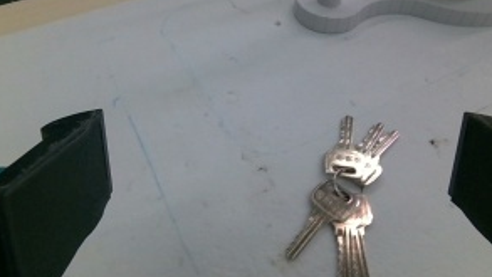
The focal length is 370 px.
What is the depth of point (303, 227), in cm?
20.2
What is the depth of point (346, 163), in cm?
22.4
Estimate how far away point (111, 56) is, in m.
0.288
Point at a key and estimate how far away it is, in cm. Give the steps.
Location: (331, 198)
Edge pixels: (286, 249), (343, 192)
Size in pixels = √((343 − 286)² + (249 − 192)²) = 81 px
Actual size ≈ 4.7 cm
Distance = focal length × actual size / size in pixels = 370 × 4.7 / 81 = 21.5 cm
